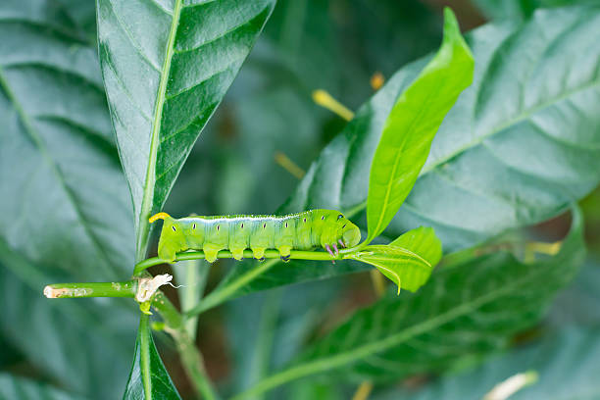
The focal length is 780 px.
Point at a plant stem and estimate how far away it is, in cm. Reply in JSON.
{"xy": [229, 255], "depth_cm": 22.7}
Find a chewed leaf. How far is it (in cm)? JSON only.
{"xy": [397, 265], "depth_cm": 21.2}
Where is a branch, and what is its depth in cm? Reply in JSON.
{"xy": [91, 289], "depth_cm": 20.5}
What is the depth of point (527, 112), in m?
0.24
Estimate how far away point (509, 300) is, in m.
0.29
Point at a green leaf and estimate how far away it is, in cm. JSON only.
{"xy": [417, 125], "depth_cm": 18.5}
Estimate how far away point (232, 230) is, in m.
0.24
